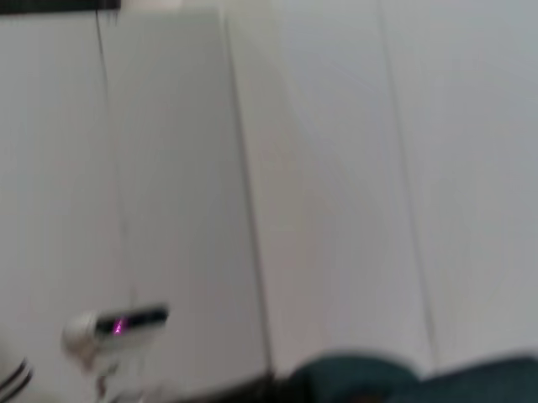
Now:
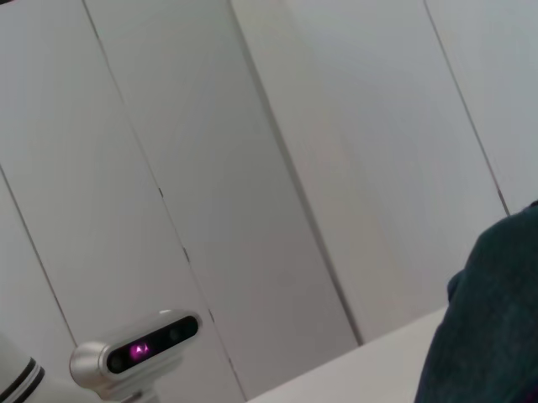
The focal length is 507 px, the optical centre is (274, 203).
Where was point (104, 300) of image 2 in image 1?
[43, 320]
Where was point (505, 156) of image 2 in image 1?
[438, 276]
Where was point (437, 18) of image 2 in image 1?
[405, 150]
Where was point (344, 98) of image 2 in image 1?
[316, 188]
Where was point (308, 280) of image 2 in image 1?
[245, 341]
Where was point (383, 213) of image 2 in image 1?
[328, 296]
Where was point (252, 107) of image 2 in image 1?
[231, 169]
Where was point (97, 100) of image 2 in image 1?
[89, 129]
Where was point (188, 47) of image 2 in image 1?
[186, 103]
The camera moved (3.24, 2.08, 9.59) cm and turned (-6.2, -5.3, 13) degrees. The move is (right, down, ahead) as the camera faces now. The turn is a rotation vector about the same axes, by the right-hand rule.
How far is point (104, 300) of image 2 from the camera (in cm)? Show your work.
Match in image 1: (43, 320)
Lens distortion: small
Without the rotation = (43, 320) rotated by (6.2, 5.3, -13) degrees = (126, 302)
Shift in x = 126 - 104 = 22 px
Pixels from centre = 126 - 274 = -148 px
Depth = (focal length * move right - pixels from centre * move ahead) / shift = (507 * 3.24 - (-148) * 9.59) / 22 = (1642.68 - (-1419.32)) / 22 = 3062 / 22 = 139.2 cm
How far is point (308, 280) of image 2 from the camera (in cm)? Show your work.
Match in image 1: (245, 341)
Lens distortion: small
Without the rotation = (245, 341) rotated by (6.2, 5.3, -13) degrees = (317, 282)
Shift in x = 317 - 308 = 9 px, too small to triangulate
Depth ≈ 144.9 cm
